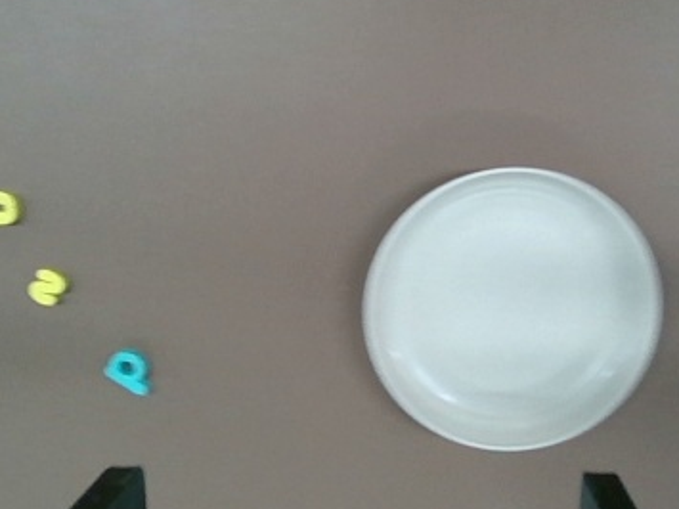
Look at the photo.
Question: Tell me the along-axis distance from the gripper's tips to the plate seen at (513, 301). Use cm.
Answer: 35 centimetres

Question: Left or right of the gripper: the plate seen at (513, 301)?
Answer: Right

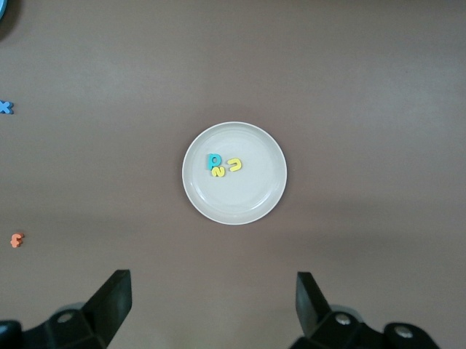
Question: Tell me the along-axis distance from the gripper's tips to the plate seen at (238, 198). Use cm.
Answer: 40 centimetres

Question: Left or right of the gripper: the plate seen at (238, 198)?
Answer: Right

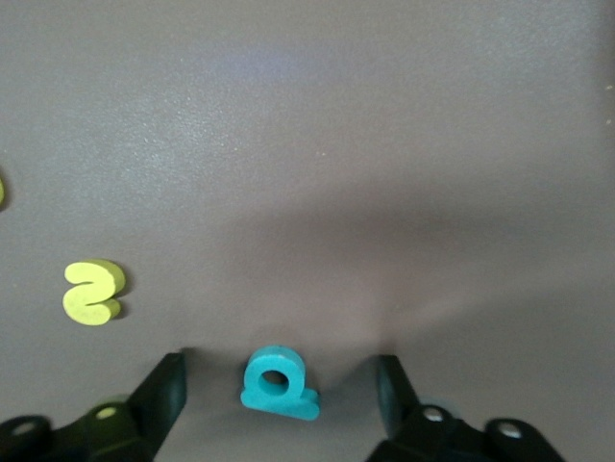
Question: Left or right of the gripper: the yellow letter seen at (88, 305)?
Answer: Left

